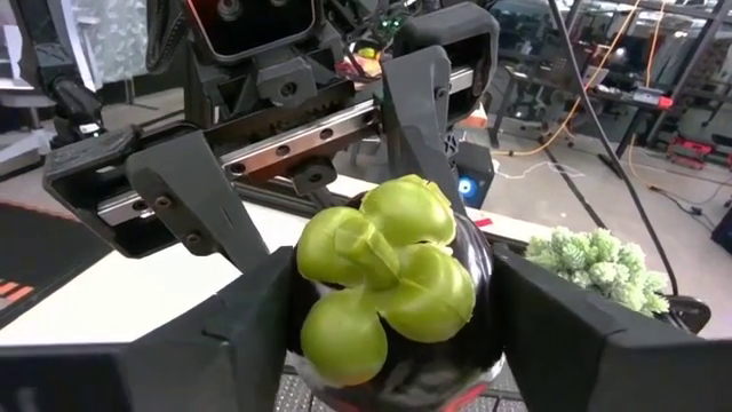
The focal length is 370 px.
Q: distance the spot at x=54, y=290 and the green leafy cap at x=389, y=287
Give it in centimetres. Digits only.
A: 45.6
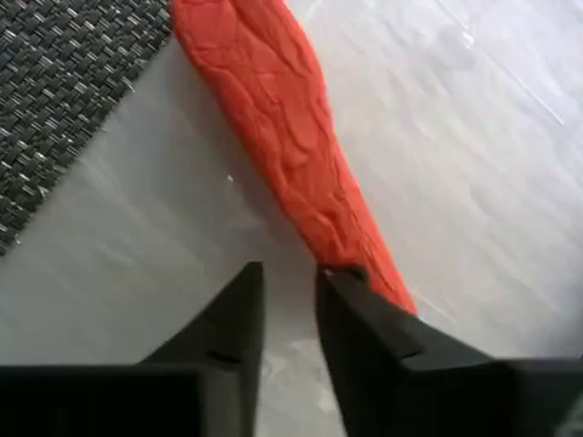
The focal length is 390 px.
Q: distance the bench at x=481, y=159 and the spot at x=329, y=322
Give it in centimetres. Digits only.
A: 8.1
